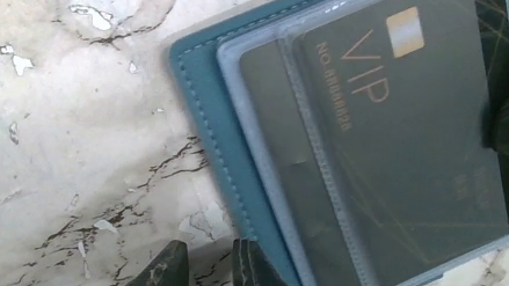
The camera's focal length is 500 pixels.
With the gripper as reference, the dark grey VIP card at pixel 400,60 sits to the right.
